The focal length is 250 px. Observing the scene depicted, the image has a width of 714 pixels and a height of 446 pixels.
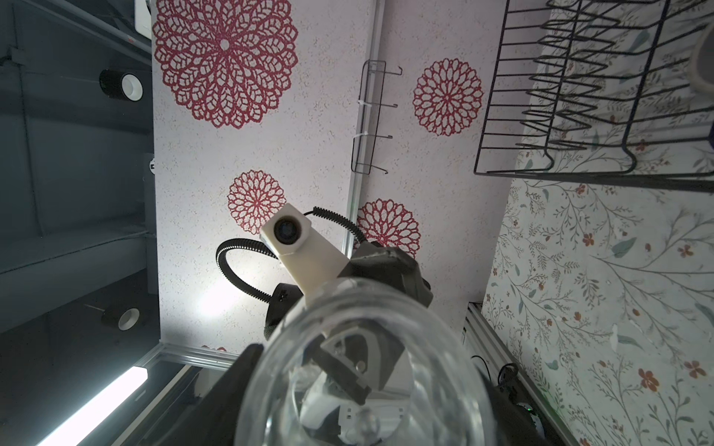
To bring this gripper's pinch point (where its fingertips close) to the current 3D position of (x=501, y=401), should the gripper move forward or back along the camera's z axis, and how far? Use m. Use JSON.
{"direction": "back", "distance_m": 0.029}

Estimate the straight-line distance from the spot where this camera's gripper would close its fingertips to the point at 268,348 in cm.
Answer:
3.3

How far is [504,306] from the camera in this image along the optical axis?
0.54 meters

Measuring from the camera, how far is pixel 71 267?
1.89 m

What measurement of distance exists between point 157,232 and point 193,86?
0.41 meters

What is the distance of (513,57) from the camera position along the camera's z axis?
0.60 meters

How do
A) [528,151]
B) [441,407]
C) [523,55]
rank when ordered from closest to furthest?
[441,407]
[528,151]
[523,55]

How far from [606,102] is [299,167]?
1.978ft

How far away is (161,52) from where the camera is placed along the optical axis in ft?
2.15

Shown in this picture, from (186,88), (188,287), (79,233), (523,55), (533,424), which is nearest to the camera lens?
(533,424)

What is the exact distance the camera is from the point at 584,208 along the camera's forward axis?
1.227ft

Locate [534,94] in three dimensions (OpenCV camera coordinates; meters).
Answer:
(0.381, -0.242, 0.528)

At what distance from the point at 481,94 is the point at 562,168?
285 millimetres

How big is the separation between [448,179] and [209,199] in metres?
0.66

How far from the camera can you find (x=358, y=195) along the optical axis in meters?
0.66

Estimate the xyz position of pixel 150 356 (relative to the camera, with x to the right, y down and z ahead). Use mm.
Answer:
(-617, 397, 755)

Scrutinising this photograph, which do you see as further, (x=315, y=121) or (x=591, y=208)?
(x=315, y=121)

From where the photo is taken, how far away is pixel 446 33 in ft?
1.97

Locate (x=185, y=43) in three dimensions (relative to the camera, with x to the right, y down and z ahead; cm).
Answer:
(-43.9, -42.1, 64.6)

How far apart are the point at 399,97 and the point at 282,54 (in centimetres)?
31.4

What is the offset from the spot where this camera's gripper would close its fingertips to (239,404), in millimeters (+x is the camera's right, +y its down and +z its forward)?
(-32, 1, -22)

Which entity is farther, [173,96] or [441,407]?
[173,96]

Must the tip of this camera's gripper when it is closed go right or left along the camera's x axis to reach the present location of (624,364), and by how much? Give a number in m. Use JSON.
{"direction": "right", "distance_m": 0.317}

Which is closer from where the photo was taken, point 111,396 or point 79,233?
point 111,396

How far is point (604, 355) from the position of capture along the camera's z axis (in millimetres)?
316

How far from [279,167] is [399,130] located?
33.3 centimetres

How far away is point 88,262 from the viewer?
1997mm
